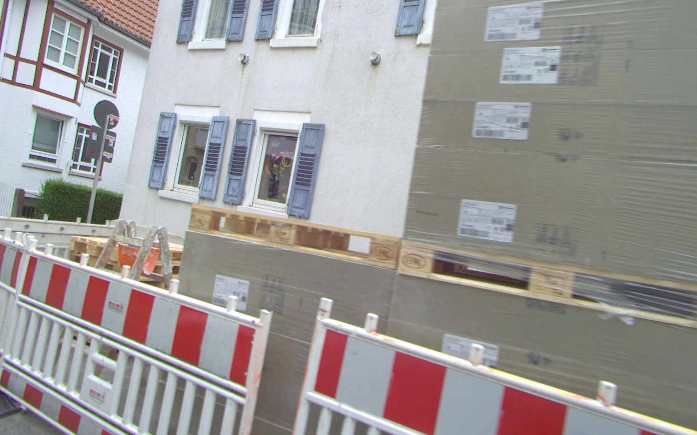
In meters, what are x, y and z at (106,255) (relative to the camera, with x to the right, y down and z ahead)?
(-2.45, 0.37, 4.31)

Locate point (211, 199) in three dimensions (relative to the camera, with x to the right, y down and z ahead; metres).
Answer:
(-2.57, -0.32, 8.04)

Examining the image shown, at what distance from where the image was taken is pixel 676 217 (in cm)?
162

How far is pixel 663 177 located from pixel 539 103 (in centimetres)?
50

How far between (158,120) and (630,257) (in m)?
9.08

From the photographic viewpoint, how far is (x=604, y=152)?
67.2 inches

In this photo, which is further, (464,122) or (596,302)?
(596,302)

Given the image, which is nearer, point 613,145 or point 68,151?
point 613,145

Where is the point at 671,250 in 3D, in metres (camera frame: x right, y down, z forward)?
(1.14, 0.11, 1.61)

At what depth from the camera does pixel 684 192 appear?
1613 mm

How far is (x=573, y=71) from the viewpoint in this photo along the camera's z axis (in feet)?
5.72

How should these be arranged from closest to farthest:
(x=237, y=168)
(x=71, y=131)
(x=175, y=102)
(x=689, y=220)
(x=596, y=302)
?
(x=689, y=220) < (x=596, y=302) < (x=237, y=168) < (x=175, y=102) < (x=71, y=131)

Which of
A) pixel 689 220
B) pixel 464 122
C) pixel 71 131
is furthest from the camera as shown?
pixel 71 131

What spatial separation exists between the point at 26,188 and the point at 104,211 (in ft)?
8.38

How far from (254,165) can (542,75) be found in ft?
21.5

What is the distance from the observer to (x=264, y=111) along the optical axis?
779cm

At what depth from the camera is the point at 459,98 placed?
191cm

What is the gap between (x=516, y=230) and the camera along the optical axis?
177cm

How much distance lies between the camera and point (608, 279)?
5.54 feet

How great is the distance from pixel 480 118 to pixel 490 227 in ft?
1.50

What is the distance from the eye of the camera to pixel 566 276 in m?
1.74

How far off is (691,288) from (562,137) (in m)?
0.67

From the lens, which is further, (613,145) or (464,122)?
(464,122)
